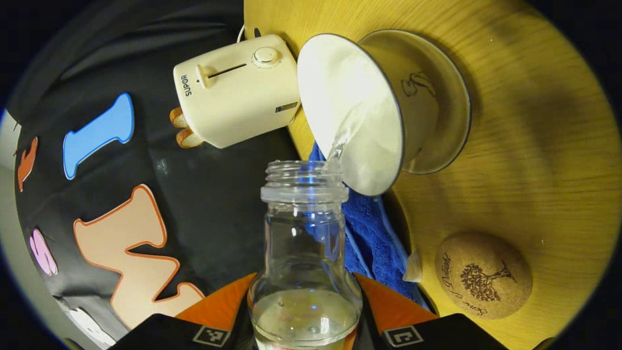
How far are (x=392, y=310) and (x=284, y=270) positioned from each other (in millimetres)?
58

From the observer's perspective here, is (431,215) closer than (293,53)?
Yes

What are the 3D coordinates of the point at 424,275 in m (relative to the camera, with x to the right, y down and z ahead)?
(0.132, 0.128, 0.195)

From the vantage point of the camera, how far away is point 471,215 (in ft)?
0.397

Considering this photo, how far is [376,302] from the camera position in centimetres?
8.8

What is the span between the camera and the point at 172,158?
15.30 inches

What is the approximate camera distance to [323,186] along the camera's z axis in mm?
89

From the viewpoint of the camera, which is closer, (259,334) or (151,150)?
(259,334)

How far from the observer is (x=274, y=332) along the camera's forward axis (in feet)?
0.231

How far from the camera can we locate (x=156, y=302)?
31.4 cm

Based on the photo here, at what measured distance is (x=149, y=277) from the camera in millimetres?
323

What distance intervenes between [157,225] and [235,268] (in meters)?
0.200

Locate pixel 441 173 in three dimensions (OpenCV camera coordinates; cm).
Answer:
(9.9, -0.3, 14.0)

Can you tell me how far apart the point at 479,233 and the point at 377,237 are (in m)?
0.117

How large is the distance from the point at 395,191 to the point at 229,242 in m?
0.353

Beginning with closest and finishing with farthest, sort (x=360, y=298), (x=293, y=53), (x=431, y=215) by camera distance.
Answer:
(x=360, y=298), (x=431, y=215), (x=293, y=53)

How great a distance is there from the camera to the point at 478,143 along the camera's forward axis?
0.326ft

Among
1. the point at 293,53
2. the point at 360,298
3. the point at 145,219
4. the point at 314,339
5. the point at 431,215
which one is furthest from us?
the point at 145,219

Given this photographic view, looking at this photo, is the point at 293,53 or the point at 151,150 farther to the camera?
the point at 151,150

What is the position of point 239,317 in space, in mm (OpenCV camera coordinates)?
(-33, 74, 74)

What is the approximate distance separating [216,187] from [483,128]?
1.432 ft

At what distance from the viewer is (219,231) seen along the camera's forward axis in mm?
400

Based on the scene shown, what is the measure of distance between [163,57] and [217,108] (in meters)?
0.375
